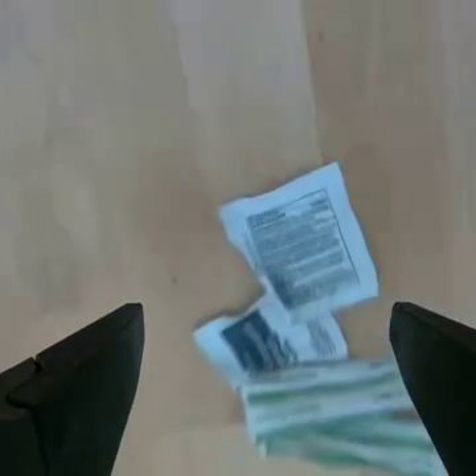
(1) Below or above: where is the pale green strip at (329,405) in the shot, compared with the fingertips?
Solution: Below
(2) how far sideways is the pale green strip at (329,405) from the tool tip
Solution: Right: 3.5 centimeters
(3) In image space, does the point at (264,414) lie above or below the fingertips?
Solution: Below
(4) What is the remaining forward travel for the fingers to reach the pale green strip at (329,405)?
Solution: 5.3 centimeters
